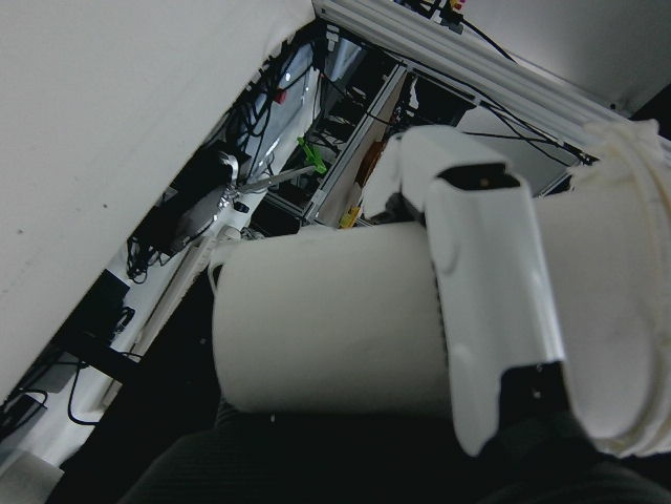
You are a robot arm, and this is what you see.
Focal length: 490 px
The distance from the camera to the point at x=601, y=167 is 0.109 meters.
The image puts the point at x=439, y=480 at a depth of 0.104 meters.
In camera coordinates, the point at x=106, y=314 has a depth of 0.695 meters.
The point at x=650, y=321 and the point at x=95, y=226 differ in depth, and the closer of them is the point at x=650, y=321.
